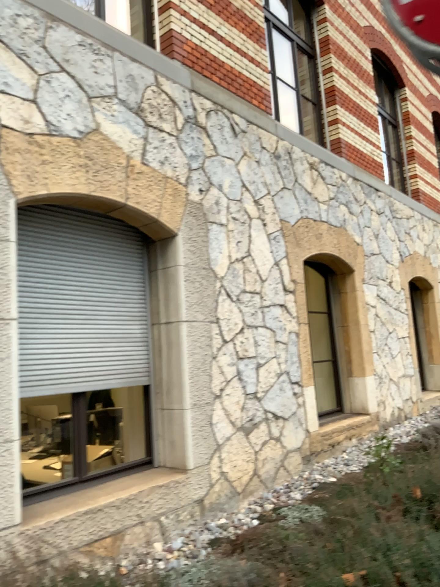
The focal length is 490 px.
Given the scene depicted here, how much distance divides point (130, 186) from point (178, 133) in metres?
0.80

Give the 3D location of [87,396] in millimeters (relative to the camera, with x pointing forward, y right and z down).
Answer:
(3525, -947, 786)

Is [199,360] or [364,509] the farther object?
[199,360]

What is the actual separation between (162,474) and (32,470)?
899 millimetres

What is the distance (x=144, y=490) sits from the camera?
3.28 m

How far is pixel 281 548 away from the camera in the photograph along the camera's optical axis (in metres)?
2.76

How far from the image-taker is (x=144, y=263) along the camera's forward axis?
13.3ft

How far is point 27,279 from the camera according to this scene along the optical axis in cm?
314

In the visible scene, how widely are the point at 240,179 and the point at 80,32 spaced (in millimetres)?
1883

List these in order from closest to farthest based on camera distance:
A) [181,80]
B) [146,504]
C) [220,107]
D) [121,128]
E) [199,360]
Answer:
[146,504]
[121,128]
[199,360]
[181,80]
[220,107]

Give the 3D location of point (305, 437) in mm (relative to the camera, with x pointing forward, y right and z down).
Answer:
(4941, 863, 1516)

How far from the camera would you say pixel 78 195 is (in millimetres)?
3230

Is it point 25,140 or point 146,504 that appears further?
point 146,504

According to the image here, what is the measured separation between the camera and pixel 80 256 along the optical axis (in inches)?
141

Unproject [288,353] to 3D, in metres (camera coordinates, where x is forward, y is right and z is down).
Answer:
(4.88, 0.69, 0.65)

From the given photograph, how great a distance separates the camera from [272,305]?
474 centimetres

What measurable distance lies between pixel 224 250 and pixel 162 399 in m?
1.38

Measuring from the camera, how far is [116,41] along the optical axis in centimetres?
363

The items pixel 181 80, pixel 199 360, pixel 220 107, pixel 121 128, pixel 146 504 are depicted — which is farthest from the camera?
pixel 220 107

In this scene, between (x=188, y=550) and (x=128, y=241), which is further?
(x=128, y=241)

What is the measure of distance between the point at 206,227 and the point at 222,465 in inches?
77.3

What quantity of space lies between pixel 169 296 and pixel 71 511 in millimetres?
1716

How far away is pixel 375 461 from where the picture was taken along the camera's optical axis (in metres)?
3.66
